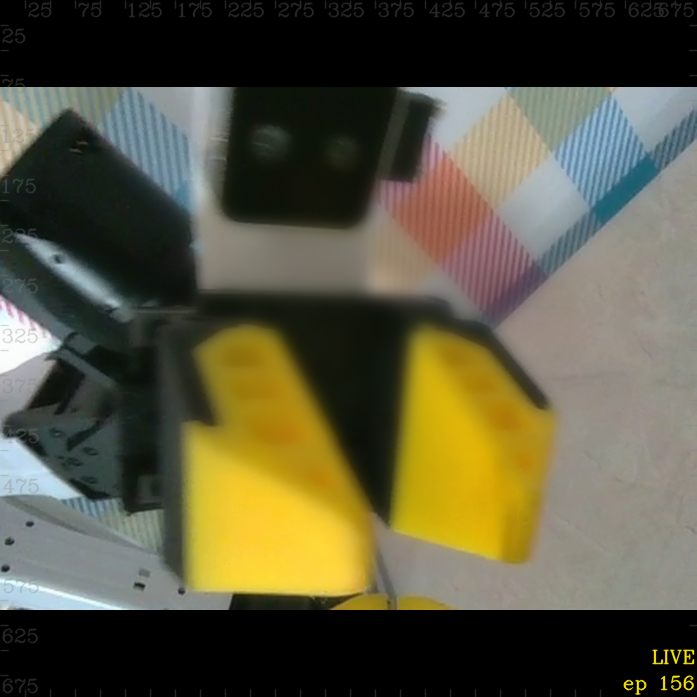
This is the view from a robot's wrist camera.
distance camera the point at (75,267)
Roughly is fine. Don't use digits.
Twenty-one centimetres.

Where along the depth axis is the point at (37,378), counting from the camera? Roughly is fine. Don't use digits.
Thirty-two centimetres.

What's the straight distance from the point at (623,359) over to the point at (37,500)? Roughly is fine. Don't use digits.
Forty-eight centimetres.

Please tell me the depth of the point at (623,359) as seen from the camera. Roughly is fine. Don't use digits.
Fifty-three centimetres.

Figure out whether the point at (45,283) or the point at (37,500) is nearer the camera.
The point at (45,283).

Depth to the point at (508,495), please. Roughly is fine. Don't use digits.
Twelve centimetres.

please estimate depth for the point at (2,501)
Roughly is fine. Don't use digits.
Forty-four centimetres.

